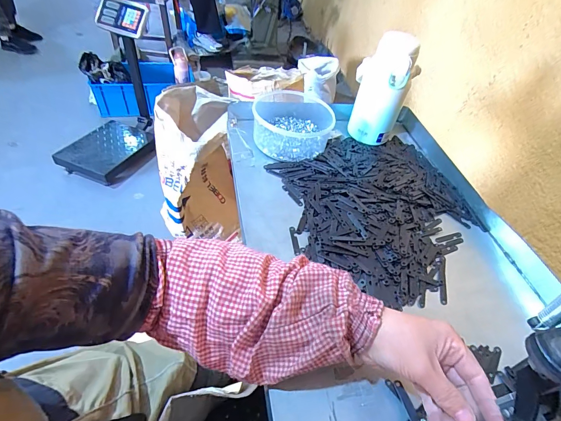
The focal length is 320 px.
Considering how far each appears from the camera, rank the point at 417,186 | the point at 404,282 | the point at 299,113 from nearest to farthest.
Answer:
the point at 404,282
the point at 417,186
the point at 299,113

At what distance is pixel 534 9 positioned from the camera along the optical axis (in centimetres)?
111.7

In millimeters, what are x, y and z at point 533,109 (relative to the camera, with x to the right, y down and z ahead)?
(956, -381, 1132)

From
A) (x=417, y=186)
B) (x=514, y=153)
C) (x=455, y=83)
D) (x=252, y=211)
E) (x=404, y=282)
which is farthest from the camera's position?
(x=455, y=83)

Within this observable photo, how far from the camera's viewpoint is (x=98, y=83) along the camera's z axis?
184.2cm

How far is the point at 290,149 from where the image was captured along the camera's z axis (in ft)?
1.92

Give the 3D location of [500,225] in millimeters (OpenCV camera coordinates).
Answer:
(363, 25, 499)

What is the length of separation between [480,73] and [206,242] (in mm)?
1545

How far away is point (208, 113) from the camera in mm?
1290

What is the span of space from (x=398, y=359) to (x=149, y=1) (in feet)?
8.59

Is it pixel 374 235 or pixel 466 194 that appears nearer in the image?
pixel 374 235

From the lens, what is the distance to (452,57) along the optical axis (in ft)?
4.94

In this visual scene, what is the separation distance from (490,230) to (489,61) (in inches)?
46.92

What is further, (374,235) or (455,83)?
(455,83)

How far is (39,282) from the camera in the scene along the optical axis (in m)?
0.23

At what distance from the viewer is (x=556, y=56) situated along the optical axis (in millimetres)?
1051

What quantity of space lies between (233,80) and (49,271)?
1.22 meters

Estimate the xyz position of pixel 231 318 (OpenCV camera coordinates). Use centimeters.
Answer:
(-4.5, 10.2, 30.4)

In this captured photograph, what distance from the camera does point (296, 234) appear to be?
0.46 meters

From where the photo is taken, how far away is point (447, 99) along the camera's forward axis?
1.57 meters

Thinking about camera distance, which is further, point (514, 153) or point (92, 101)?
point (92, 101)

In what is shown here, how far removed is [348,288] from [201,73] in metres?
2.31

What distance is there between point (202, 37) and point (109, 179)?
1508 millimetres
